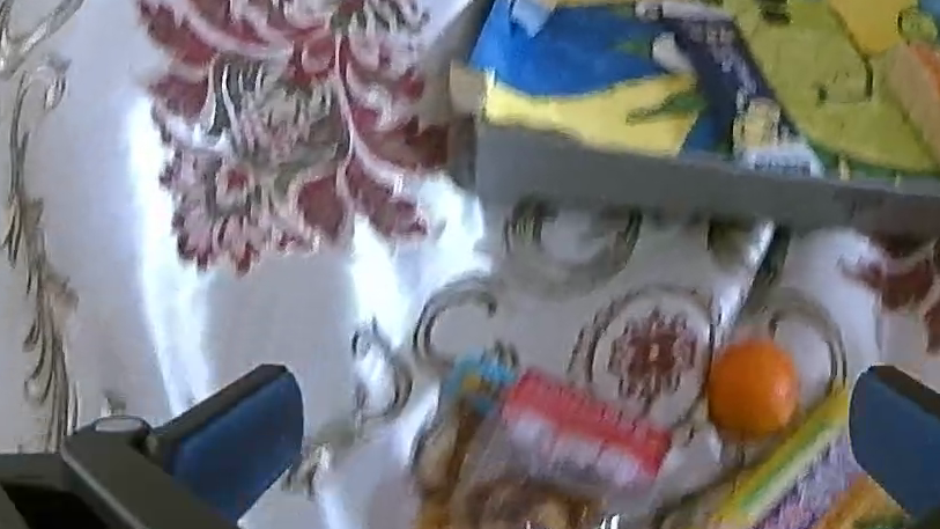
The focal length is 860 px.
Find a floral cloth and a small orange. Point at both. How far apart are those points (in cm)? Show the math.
Floral cloth: at (79, 126), depth ≈ 28.3 cm
Small orange: at (753, 387), depth ≈ 29.1 cm
Gap in the image plane ≈ 26.6 cm
Depth gap = 29.1 - 28.3 = 0.8 cm
Straight-line distance = sqrt(gap in the image plane^2 + depth gap^2) = sqrt(26.6^2 + 0.8^2) = 26.6 cm
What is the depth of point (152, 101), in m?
0.309
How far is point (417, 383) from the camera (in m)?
0.303
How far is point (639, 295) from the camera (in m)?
0.348
